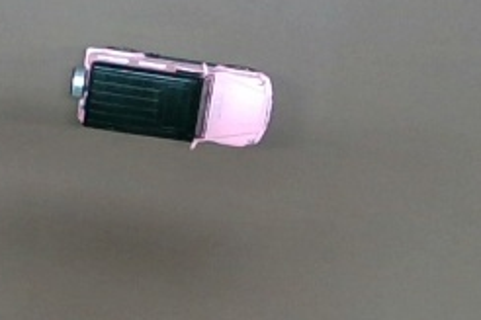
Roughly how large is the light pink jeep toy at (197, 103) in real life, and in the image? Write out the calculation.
Actual size ≈ 12.9 cm
Edge pixels: (70, 84), (268, 114)
Apparent size = √((268 - 70)² + (114 - 84)²) = 200 px
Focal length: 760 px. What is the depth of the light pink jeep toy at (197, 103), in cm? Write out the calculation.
Distance from the camera = focal length · actual size / apparent size = 760 · 12.9 / 200 = 49.0 cm
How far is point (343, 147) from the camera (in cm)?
51.8
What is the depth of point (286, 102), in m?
0.515
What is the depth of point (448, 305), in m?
0.533
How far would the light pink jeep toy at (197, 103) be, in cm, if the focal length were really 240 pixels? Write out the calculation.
Distance from the camera = focal length · actual size / apparent size = 240 · 12.9 / 200 = 15.5 cm
